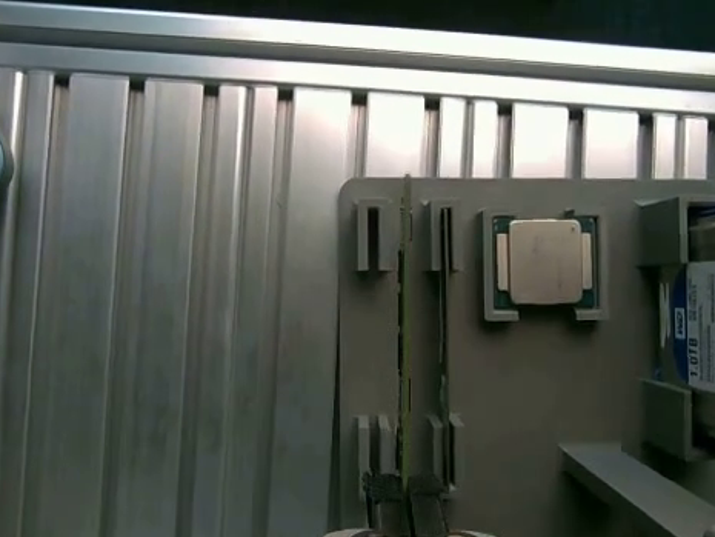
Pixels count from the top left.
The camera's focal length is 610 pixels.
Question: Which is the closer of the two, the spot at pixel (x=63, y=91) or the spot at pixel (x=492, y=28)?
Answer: the spot at pixel (x=63, y=91)

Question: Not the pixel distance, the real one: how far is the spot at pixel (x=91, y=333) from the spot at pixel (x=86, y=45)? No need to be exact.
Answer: 155 mm

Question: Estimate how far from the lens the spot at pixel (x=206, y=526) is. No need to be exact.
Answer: 315 mm

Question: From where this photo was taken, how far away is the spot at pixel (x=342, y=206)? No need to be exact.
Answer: 317 mm

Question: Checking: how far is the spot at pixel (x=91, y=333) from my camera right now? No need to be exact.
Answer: 318 mm

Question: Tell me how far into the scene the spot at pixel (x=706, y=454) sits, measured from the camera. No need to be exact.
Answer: 275 mm

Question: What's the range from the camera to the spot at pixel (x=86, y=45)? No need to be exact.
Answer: 329 mm

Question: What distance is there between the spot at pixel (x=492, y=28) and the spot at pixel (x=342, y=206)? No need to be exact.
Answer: 1012 mm

